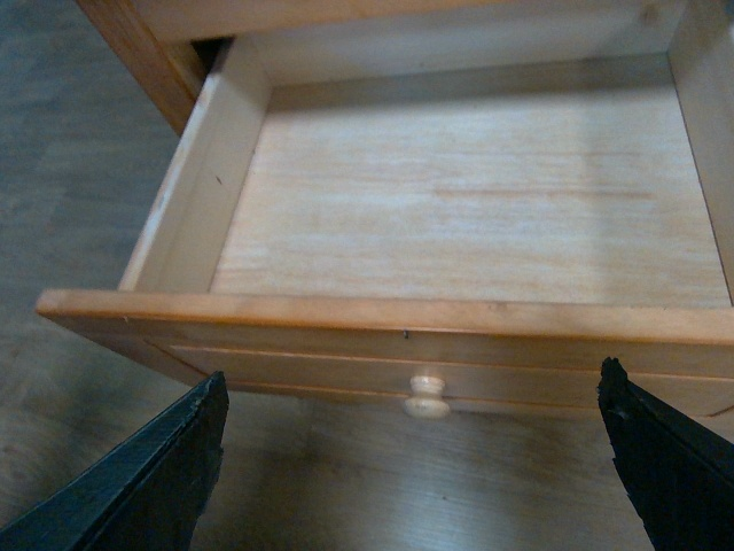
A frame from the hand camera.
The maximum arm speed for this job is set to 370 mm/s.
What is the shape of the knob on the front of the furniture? The knob is rounded.
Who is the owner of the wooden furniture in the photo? The photo cannot show that.
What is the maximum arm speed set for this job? The maximum arm speed is set to 370 mm/s.
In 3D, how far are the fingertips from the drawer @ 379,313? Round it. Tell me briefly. The gap between the jaw tips and the drawer @ 379,313 is about 8cm.
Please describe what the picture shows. The picture shows an open, empty wooden drawer above a floor, with two dark gripper fingers visible at the lower edges.
